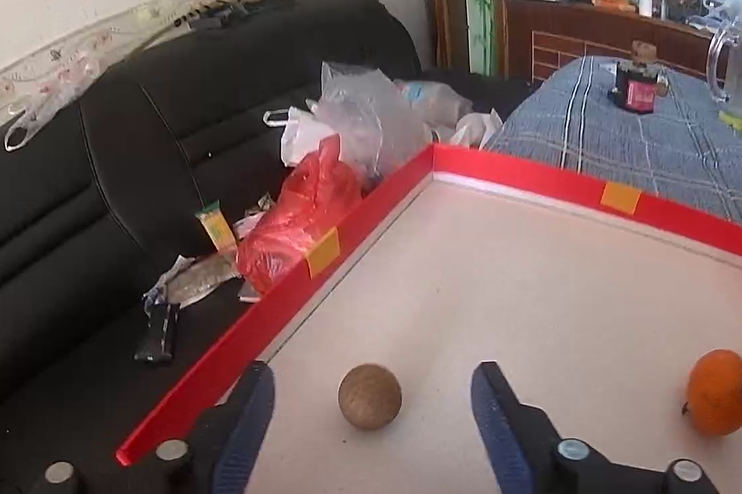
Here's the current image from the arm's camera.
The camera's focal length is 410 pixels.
[request] If a push sent the round brown fruit located at <369, 396> sliding toward the orange located at <714, 393>, which direction would it head from the camera's viewpoint, left or right?
[reply] Right
[request] If the arms must not cross, with one working from the image's left and the other from its right, which object goes to the left arm, the orange located at <714, 393> or the round brown fruit located at <369, 396>?
[reply] The round brown fruit
[request] Which side of the image centre has room free of the red-rimmed tray located at <537, 175>, left or right?
[reply] Left
[request] Would panning the wrist camera slightly right bring the red-rimmed tray located at <537, 175> nearer the image centre?
[reply] Yes
